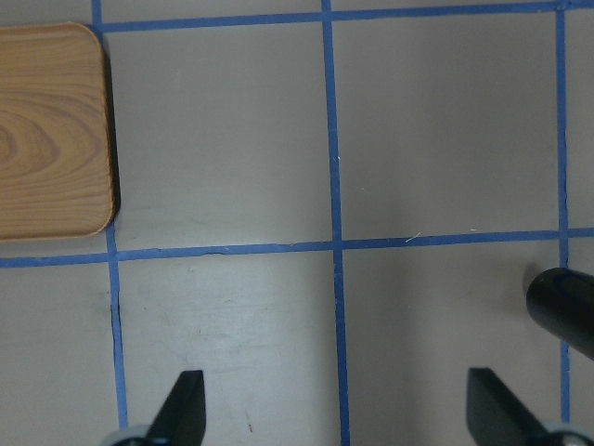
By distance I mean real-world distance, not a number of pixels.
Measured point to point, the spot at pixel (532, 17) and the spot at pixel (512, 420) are 47 centimetres apart.
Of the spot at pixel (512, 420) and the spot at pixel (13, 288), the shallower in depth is the spot at pixel (512, 420).
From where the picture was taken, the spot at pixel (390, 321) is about 46 centimetres away.
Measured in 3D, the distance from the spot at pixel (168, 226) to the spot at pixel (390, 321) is 26 centimetres.
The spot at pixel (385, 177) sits 46 centimetres from the camera.
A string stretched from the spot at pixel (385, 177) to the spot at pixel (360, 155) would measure 4 centimetres.
